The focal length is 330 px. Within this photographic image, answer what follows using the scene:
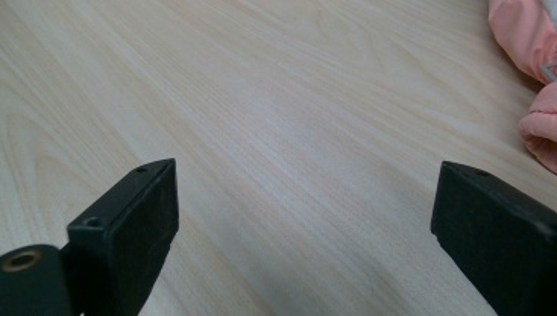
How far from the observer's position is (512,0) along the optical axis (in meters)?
0.164

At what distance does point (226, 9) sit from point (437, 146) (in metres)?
0.162

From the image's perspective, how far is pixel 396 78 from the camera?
0.591 ft

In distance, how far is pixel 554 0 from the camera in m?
0.148

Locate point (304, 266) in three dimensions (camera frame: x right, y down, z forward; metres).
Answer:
(0.010, 0.042, 0.130)

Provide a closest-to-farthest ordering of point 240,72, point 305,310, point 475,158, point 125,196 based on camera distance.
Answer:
point 125,196 < point 305,310 < point 475,158 < point 240,72

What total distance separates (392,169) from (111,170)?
0.436 feet

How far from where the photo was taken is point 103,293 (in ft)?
0.214

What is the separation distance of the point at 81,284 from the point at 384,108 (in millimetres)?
149

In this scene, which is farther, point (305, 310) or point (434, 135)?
point (434, 135)

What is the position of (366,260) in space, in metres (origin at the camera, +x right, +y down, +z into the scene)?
(0.034, 0.040, 0.129)

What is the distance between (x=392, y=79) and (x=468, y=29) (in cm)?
6.5

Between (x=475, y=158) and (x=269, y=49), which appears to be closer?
(x=475, y=158)

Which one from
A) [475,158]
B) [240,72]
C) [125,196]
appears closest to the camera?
[125,196]

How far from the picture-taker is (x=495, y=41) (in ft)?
0.626

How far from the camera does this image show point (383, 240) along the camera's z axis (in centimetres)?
13.3

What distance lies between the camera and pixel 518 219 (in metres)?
0.063

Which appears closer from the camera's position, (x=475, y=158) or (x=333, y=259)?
(x=333, y=259)

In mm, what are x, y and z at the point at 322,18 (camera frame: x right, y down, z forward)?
(28, -90, 212)

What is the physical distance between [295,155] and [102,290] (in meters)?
0.105

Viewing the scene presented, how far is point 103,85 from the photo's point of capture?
0.627 feet

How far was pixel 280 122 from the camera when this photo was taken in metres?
0.169

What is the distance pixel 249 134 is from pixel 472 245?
11.2 cm
